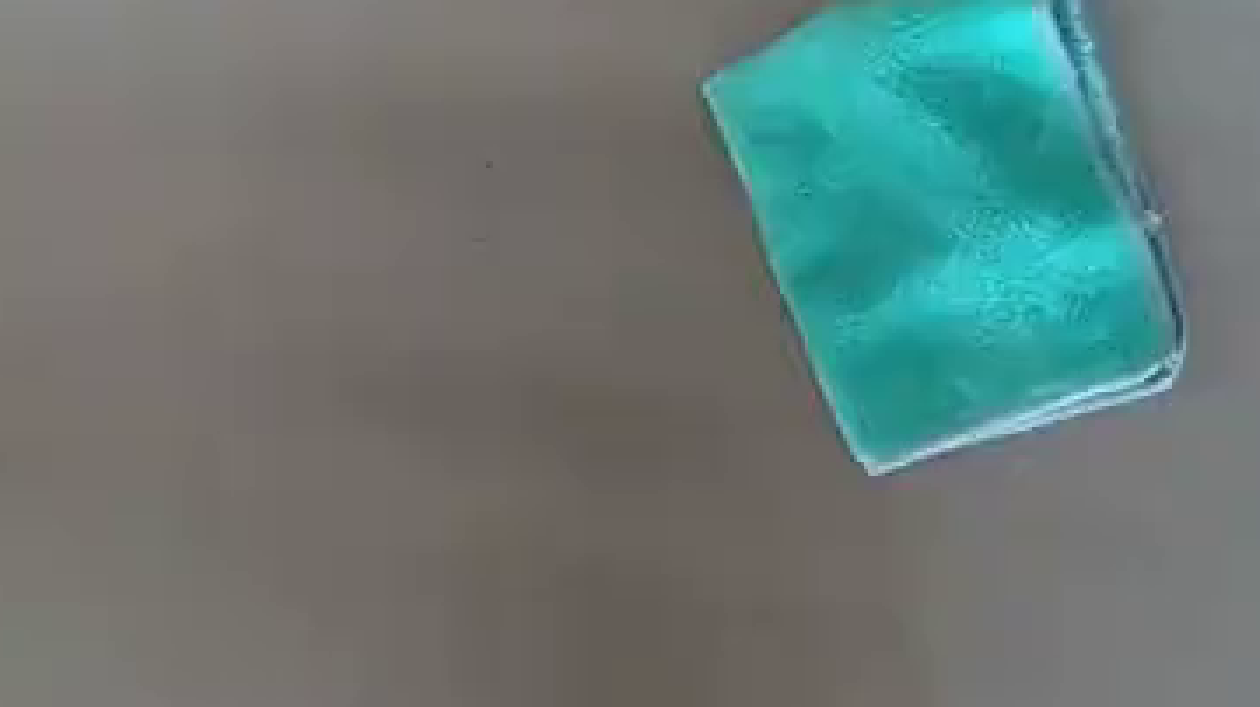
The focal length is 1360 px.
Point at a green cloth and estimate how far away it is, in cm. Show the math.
Location: (946, 197)
Opposite edges: (876, 0), (1025, 426)
Size in pixels = sqrt((1025 - 876)**2 + (426 - 0)**2) = 451 px
True size ~ 14.7 cm
Depth = focal length * true size / size in pixels = 1360 * 14.7 / 451 = 44.3 cm
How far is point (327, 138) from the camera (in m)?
0.527
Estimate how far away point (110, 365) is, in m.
0.589
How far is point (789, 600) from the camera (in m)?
0.494
